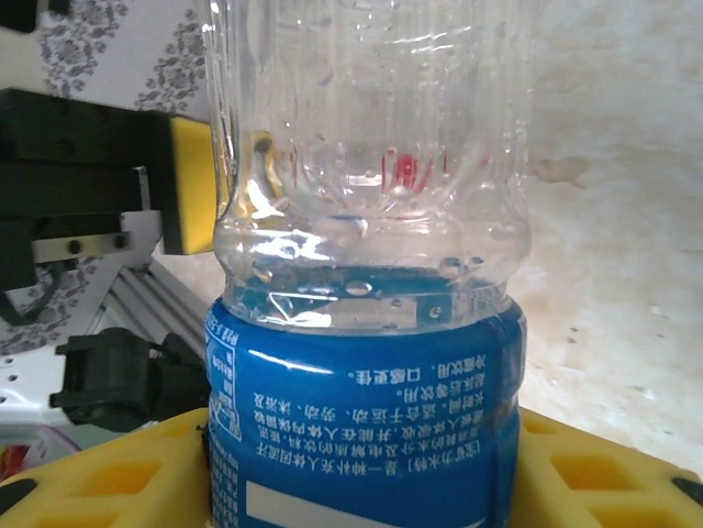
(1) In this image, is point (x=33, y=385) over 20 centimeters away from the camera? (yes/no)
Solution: Yes.
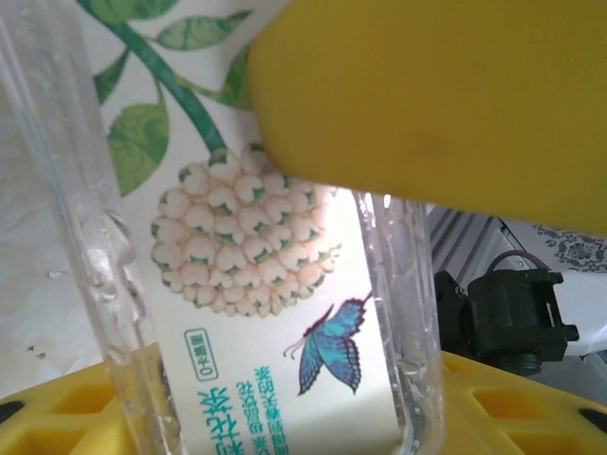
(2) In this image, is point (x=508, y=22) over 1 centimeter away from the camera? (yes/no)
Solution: Yes.
